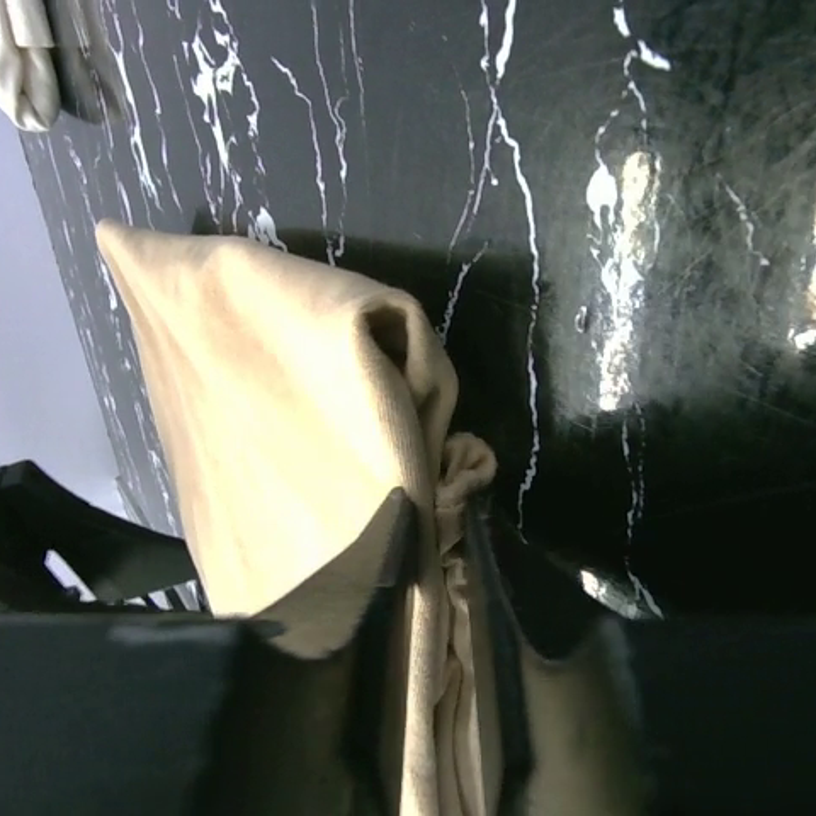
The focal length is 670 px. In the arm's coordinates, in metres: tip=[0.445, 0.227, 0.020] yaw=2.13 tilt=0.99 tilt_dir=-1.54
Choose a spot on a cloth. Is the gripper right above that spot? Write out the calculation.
Cloth: at (4, 41)
Going straight down, the gripper lands at: (473, 487)
Error right in the picture ≈ -0.361 m
Error up in the picture ≈ 0.114 m
Picture right, in the arm's axes = (cos(yaw), sin(yaw)) = (cos(2.13), sin(2.13)) = (-0.531, 0.848)
Picture up, in the arm's axes = (-sin(yaw), cos(yaw)) = (-0.848, -0.531)
Move = error right × picture right + error up × picture up = -0.361 × (-0.531, 0.848) + 0.114 × (-0.848, -0.531) = (0.095, -0.367) m
Target = tip + move = (0.445, 0.227) + (0.095, -0.367) = (0.540, -0.140) m
Distance to move = √(0.095² + (-0.367)²) = 0.379 m
Lined up (within 0.02 m)? 0.379 ≥ 0.02, so no
